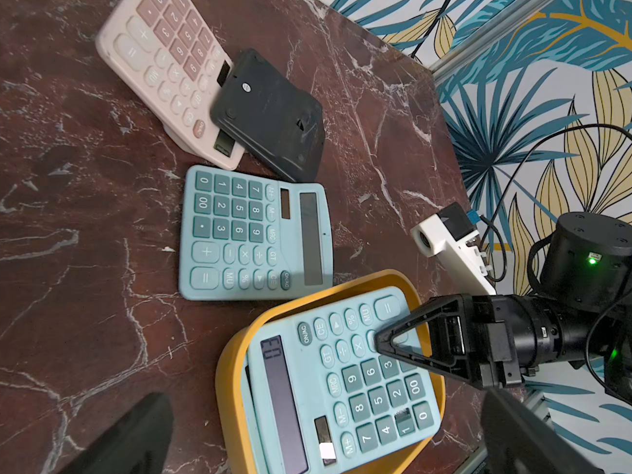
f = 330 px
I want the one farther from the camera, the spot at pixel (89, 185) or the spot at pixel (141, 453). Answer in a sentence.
Of the spot at pixel (89, 185) and the spot at pixel (141, 453), the camera is farther from the spot at pixel (89, 185).
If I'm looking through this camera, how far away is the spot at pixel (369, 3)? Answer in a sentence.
Seen from the camera, the spot at pixel (369, 3) lies at a depth of 614 mm.
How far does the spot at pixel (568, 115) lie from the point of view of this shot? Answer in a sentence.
The camera sees the spot at pixel (568, 115) at a depth of 626 mm.
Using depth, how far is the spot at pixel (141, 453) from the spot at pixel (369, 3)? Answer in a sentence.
In the real scene, the spot at pixel (141, 453) and the spot at pixel (369, 3) are separated by 729 mm, point to point.
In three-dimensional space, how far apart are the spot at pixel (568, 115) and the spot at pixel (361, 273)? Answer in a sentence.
The spot at pixel (568, 115) and the spot at pixel (361, 273) are 557 mm apart.
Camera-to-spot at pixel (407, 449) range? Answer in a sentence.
In camera coordinates, the spot at pixel (407, 449) has a depth of 313 mm.
